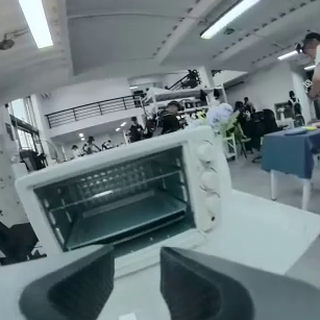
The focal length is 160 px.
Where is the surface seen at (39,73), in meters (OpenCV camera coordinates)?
(-2.264, -1.728, 2.323)

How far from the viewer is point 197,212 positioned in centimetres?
35.4

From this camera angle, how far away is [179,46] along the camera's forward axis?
9.813 feet

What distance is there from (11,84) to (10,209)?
94.23 inches

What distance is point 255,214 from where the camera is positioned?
16.11 inches

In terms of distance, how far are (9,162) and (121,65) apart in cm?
292.9

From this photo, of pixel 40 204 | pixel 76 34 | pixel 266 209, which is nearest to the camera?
pixel 40 204

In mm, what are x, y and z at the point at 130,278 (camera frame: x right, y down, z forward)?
(-58, 246, 274)

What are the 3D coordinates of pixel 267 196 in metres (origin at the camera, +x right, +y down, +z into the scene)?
(1.476, 0.473, 1.936)

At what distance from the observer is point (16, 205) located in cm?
182.9

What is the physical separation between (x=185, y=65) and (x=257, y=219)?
4.173 meters

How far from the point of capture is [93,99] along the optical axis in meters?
3.699

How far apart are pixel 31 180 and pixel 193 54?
445.0 cm

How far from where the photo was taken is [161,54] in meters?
3.136

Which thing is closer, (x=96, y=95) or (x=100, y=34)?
(x=100, y=34)

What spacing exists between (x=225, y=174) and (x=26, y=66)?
3315 millimetres

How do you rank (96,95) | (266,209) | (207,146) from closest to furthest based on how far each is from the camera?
(207,146)
(266,209)
(96,95)

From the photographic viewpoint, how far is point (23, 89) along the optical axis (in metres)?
2.282

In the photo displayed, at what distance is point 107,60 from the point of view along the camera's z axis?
286.6 cm

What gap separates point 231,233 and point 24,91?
3.732m

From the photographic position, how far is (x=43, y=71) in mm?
2341

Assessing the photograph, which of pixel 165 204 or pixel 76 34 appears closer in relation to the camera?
pixel 165 204

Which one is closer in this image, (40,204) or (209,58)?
(40,204)
